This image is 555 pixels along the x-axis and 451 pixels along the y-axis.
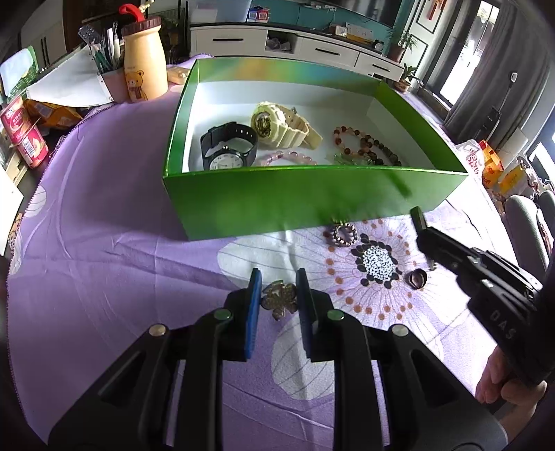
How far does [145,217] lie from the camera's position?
0.154 meters

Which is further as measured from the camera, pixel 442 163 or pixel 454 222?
pixel 454 222

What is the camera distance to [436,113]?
1.848 meters

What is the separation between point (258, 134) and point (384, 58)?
2181 millimetres

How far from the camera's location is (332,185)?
128mm

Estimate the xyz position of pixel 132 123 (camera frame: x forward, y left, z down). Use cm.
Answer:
(21.7, 19.5, -12.9)

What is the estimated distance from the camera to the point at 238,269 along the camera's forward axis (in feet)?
0.486

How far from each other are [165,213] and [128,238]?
0.128ft

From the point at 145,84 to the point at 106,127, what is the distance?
8.8cm

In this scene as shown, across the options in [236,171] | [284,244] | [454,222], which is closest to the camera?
[236,171]

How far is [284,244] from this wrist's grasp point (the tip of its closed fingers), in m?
0.039

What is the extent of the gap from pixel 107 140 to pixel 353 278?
319 millimetres

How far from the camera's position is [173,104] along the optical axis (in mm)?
249

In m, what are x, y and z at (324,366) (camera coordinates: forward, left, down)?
(0.121, -0.033, 0.102)

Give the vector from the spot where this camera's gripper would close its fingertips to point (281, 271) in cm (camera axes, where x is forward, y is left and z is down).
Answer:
(2.2, -0.3, 0.3)

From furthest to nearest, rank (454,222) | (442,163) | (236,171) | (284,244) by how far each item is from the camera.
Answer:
(454,222) > (442,163) > (284,244) > (236,171)

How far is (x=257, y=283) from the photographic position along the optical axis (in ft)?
0.354

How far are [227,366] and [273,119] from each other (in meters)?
0.211

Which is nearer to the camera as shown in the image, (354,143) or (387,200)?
(387,200)

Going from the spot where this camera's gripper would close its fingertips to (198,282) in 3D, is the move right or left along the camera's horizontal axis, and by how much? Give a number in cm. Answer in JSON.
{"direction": "left", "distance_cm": 5.5}

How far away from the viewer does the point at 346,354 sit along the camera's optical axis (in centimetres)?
5.8

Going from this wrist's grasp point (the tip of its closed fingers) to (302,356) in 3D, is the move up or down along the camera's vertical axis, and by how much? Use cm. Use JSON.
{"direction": "down", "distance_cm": 5.8}

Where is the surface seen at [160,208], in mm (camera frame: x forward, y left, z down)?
(161, 99, -10)

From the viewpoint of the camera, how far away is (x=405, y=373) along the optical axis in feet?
0.142

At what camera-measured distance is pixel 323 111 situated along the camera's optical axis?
0.932 feet

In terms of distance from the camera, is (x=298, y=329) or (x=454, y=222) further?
(x=454, y=222)

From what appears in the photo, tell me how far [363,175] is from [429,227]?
0.068 meters
